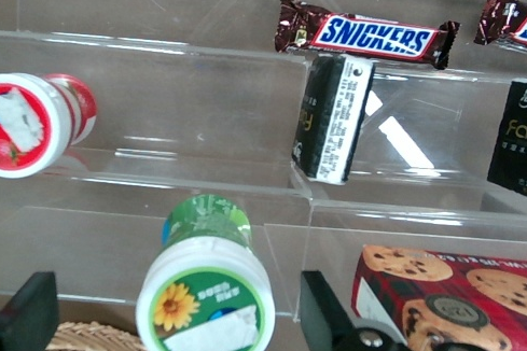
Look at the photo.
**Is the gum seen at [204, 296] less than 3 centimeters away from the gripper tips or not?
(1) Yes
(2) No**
1

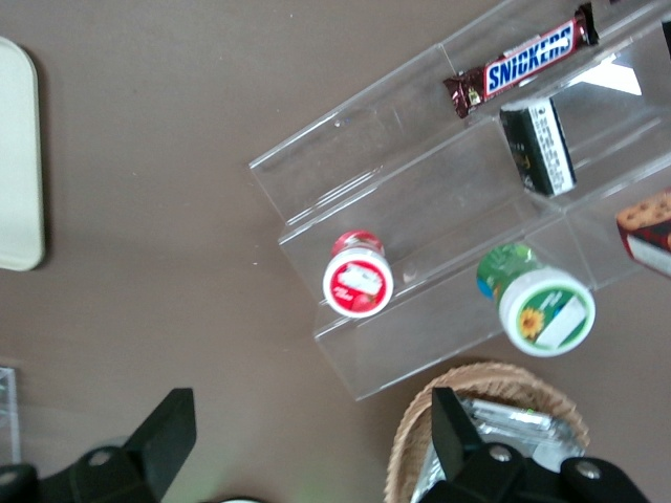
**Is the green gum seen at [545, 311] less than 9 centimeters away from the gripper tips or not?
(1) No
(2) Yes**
1

